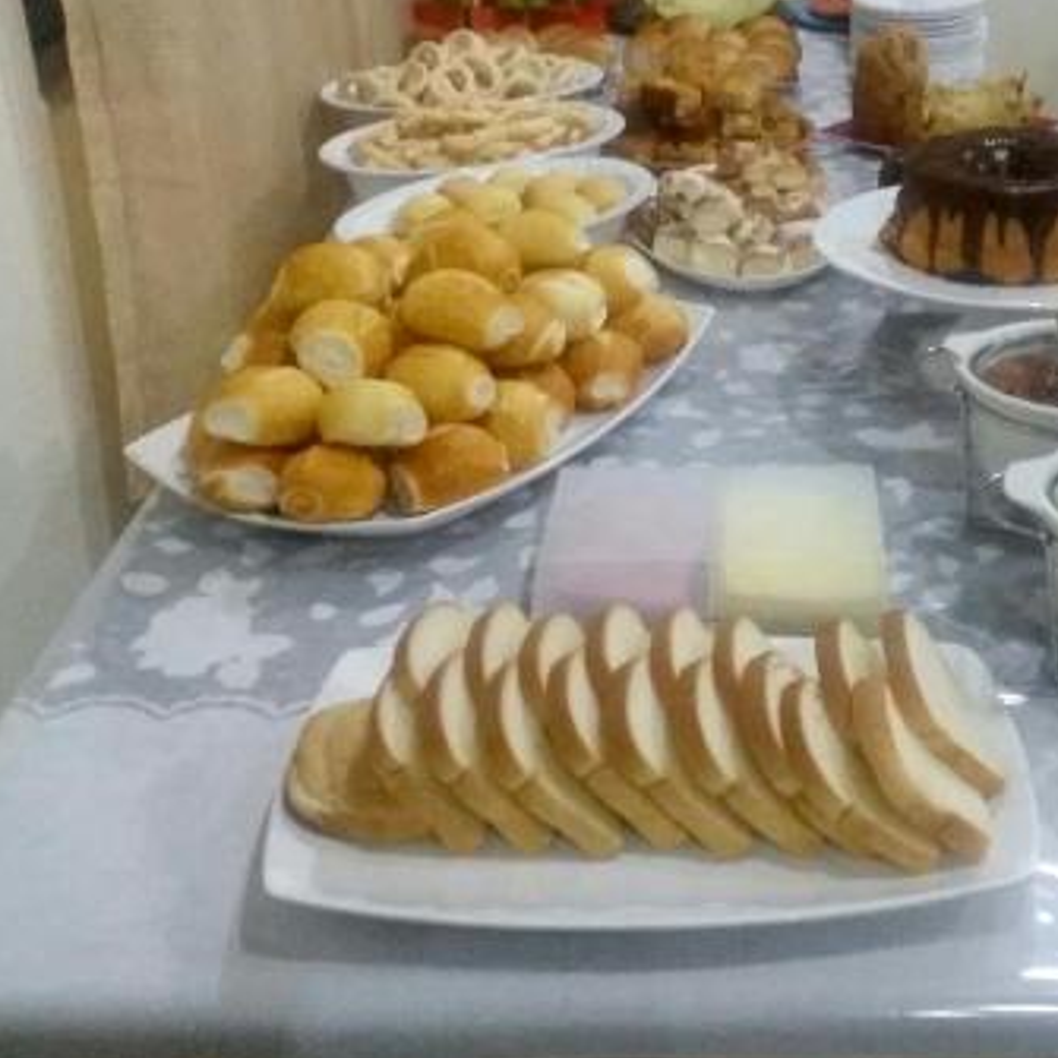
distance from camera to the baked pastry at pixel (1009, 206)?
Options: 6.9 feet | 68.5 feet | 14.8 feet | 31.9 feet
6.9 feet
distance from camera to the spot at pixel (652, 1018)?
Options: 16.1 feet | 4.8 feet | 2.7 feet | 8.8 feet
4.8 feet
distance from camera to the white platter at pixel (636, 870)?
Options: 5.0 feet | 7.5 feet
5.0 feet
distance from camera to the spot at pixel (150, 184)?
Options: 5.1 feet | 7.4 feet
7.4 feet
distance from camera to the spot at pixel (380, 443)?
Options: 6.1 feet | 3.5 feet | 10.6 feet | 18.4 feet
6.1 feet
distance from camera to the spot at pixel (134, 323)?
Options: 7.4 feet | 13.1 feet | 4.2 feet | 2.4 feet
7.4 feet
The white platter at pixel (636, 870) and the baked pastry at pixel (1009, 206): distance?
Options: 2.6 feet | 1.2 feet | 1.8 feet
2.6 feet
